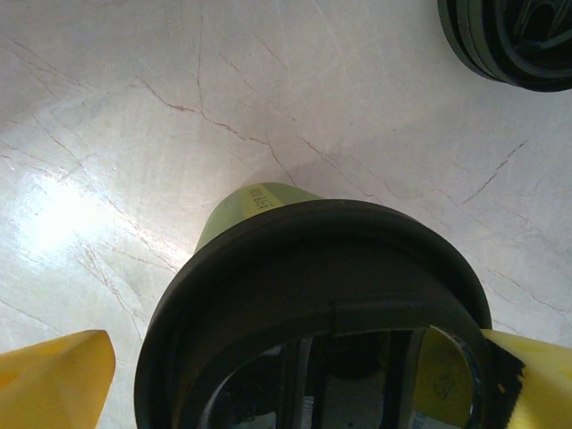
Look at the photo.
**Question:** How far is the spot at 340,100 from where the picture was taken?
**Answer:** Roughly 17.3 centimetres.

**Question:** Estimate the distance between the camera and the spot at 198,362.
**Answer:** Roughly 6.6 centimetres.

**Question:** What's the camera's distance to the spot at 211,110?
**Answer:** Roughly 17.0 centimetres.

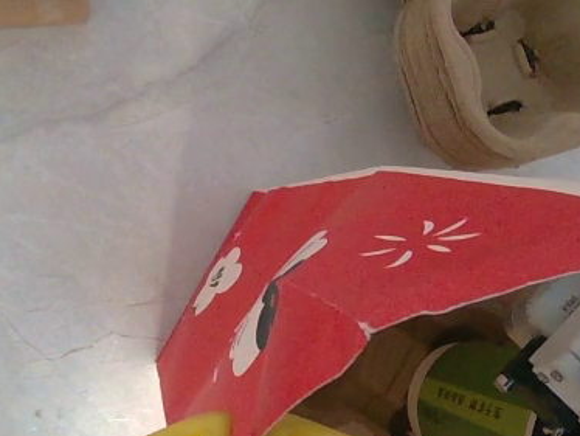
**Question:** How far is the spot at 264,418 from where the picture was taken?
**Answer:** Roughly 8.1 centimetres.

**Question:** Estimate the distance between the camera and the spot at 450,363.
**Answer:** Roughly 29.8 centimetres.

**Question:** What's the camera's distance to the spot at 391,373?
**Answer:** Roughly 31.9 centimetres.

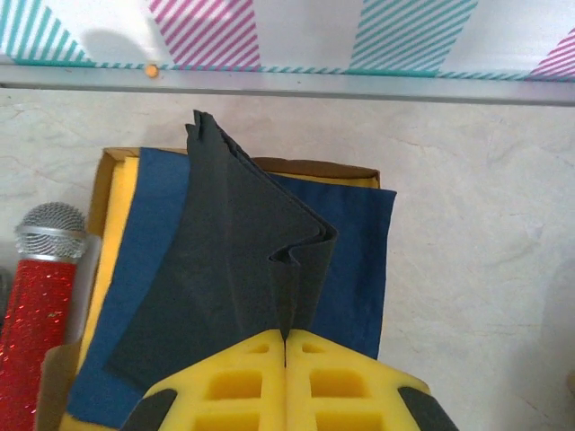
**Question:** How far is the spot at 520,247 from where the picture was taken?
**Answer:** Roughly 29.3 centimetres.

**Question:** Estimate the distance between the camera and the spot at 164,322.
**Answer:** Roughly 25.1 centimetres.

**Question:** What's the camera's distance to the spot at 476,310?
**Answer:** Roughly 28.2 centimetres.

